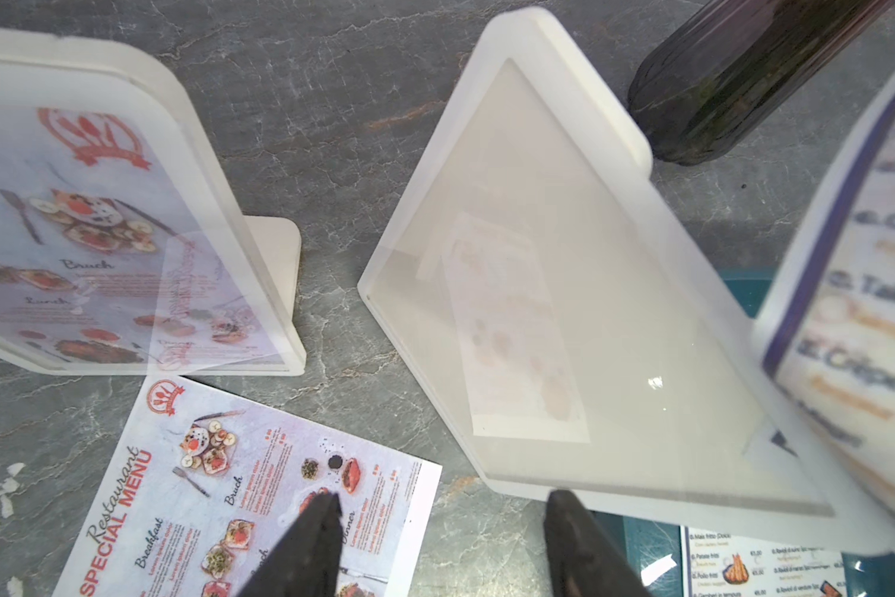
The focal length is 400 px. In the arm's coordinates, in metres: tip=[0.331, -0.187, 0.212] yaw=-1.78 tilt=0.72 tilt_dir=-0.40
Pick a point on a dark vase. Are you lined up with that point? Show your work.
Dark vase: pixel (755, 62)
Spot straight below the gripper: (391, 433)
Error right in the picture ≈ 0.237 m
Error up in the picture ≈ 0.232 m
Picture right, in the arm's axes = (cos(yaw), sin(yaw)) = (cos(-1.78), sin(-1.78)) = (-0.208, -0.978)
Picture up, in the arm's axes = (-sin(yaw), cos(yaw)) = (0.978, -0.208)
Move = error right * picture right + error up * picture up = 0.237 * (-0.208, -0.978) + 0.232 * (0.978, -0.208) = (0.178, -0.280) m
New position = tip + move = (0.331, -0.187) + (0.178, -0.280) = (0.509, -0.467) m
Distance to move = sqrt(0.178^2 + (-0.280)^2) = 0.332 m
Lined up (within 0.02 m)? 0.332 >= 0.02, so no
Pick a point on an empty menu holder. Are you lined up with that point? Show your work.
Empty menu holder: pixel (557, 309)
Spot straight below the gripper: (391, 433)
Error right in the picture ≈ 0.050 m
Error up in the picture ≈ 0.055 m
Picture right, in the arm's axes = (cos(yaw), sin(yaw)) = (cos(-1.78), sin(-1.78)) = (-0.208, -0.978)
Picture up, in the arm's axes = (-sin(yaw), cos(yaw)) = (0.978, -0.208)
Move = error right * picture right + error up * picture up = 0.050 * (-0.208, -0.978) + 0.055 * (0.978, -0.208) = (0.043, -0.060) m
New position = tip + move = (0.331, -0.187) + (0.043, -0.060) = (0.374, -0.247) m
Distance to move = sqrt(0.043^2 + (-0.060)^2) = 0.074 m
Lined up (within 0.02 m)? 0.074 >= 0.02, so no
